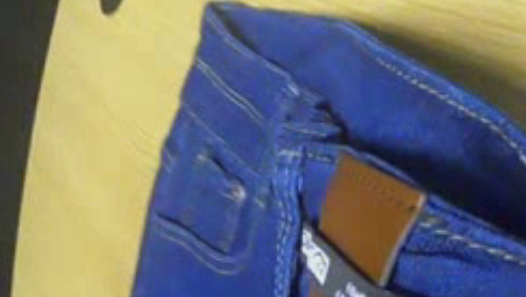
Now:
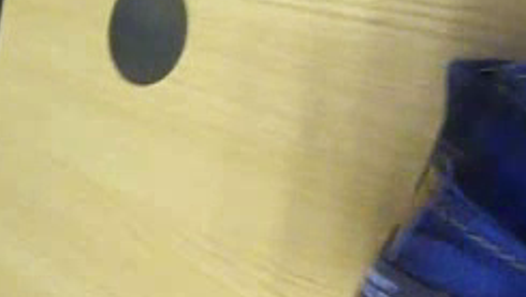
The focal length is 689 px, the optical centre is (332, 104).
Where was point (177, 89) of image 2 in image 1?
[120, 23]
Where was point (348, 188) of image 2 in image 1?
[165, 84]
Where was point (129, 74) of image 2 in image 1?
[106, 13]
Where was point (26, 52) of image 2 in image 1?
out of view
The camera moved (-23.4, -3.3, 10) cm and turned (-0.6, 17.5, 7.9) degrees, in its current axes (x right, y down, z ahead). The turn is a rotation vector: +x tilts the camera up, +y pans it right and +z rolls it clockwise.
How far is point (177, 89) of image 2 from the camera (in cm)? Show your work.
Match in image 1: (120, 23)
Lens distortion: too large to triangulate
Depth by eye ≈ 32.5 cm
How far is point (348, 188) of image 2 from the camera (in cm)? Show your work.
Match in image 1: (165, 84)
Lens distortion: too large to triangulate
Depth by eye ≈ 27.2 cm
